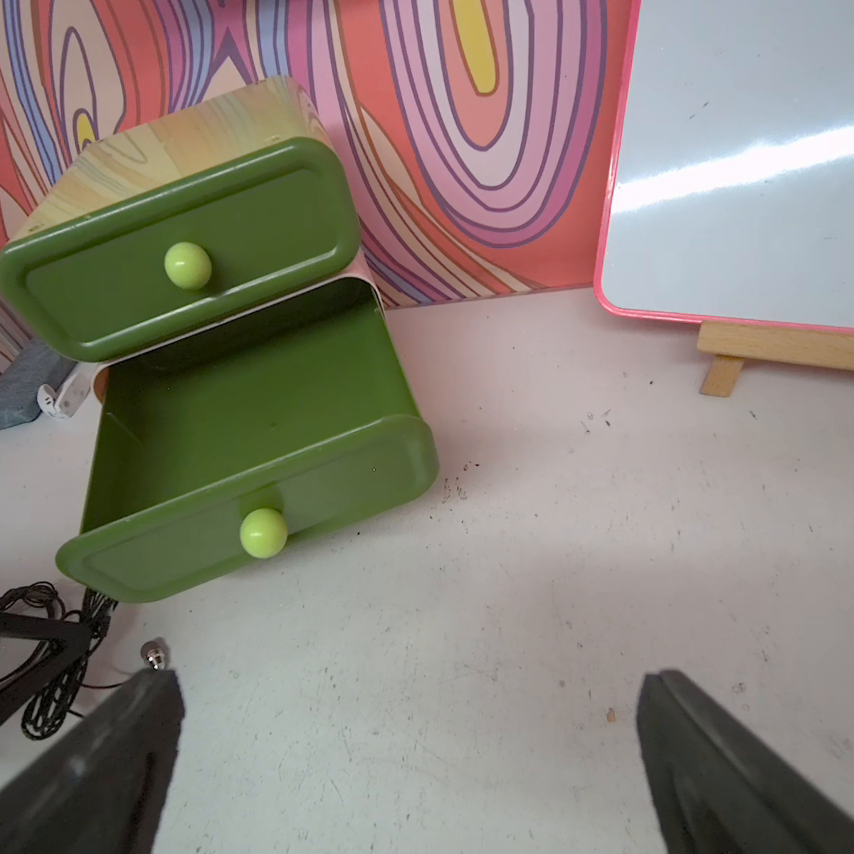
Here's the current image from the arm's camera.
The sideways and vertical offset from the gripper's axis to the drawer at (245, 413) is 0.132 metres left and 0.066 metres down.
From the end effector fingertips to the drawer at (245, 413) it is 0.301 metres.
